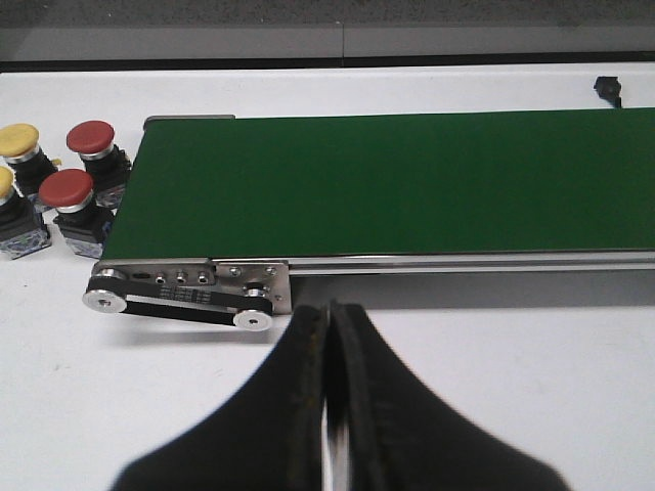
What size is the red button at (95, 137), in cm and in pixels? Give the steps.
True span ~ 3.6 cm
Opposite edges: (67, 137), (113, 137)
Span in pixels = 113 - 67 = 46 px
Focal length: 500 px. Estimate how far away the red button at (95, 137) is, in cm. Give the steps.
Depth = focal length * true span / span in pixels = 500 * 3.6 / 46 = 39.1 cm
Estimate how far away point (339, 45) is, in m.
0.592
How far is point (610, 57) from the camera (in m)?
0.600
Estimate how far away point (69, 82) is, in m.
0.595
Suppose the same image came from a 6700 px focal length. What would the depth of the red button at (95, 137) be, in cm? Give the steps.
Depth = focal length * true span / span in pixels = 6700 * 3.6 / 46 = 524.3 cm
